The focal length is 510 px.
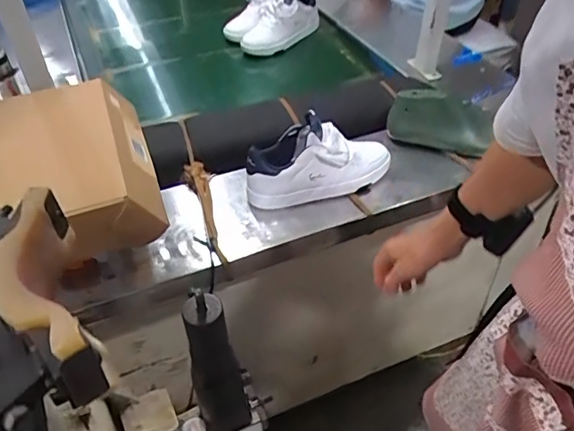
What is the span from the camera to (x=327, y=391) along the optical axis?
4.483 ft

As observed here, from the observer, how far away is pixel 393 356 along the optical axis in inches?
55.31

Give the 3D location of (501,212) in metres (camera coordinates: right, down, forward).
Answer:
(0.251, -0.003, 0.602)

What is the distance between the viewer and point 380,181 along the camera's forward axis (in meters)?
0.99

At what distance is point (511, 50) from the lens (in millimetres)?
1727

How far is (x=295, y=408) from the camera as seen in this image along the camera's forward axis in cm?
133.6

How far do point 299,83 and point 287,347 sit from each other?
0.72 m

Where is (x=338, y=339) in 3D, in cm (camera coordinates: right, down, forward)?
(12.6, 30.0, 124.9)

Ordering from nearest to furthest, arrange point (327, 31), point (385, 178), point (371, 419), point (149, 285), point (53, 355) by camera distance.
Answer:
point (53, 355)
point (149, 285)
point (385, 178)
point (371, 419)
point (327, 31)

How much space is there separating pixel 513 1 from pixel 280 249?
6.517ft

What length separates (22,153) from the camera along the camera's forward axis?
1085 mm

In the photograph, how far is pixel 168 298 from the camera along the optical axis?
84.6 centimetres

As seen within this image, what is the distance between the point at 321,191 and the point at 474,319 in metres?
0.76

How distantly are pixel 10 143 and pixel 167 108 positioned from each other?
53.0cm

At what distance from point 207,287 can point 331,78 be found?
88.4 centimetres

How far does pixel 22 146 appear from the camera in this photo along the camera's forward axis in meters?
1.06

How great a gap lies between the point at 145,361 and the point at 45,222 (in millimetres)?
630

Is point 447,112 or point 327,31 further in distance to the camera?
point 327,31

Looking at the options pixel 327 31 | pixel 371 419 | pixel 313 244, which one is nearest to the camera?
pixel 313 244

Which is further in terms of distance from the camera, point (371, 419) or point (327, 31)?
point (327, 31)

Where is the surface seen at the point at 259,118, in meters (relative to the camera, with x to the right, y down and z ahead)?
(-0.064, -0.229, 1.223)

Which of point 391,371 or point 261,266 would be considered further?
point 391,371

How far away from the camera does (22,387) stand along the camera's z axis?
35.4 cm
